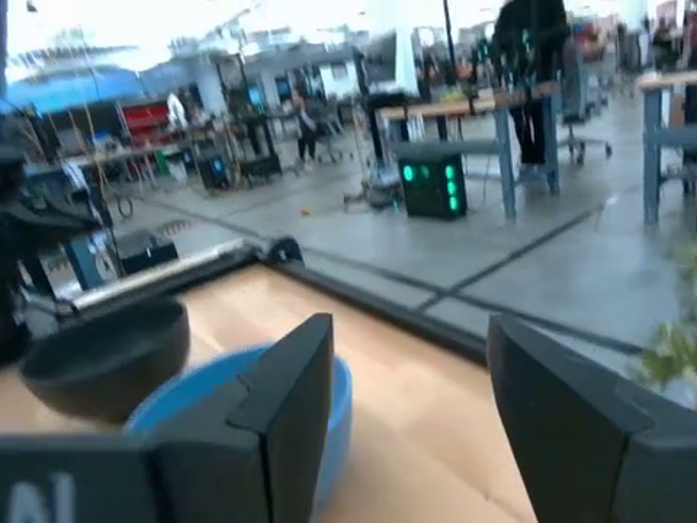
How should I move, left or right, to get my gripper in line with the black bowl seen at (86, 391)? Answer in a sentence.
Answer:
For the black bowl seen at (86, 391), it's left.
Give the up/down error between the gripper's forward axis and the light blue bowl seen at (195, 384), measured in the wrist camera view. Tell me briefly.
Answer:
156 mm down in the tool frame.
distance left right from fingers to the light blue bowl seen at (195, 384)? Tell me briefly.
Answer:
For the light blue bowl seen at (195, 384): 145 mm left.
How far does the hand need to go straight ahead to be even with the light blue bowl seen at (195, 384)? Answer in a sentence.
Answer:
The light blue bowl seen at (195, 384) is 199 mm ahead.
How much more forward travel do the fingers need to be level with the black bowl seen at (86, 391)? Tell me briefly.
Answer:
Something like 223 mm.
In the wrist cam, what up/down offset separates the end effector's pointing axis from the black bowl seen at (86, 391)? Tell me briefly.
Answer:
181 mm down relative to the gripper axis.
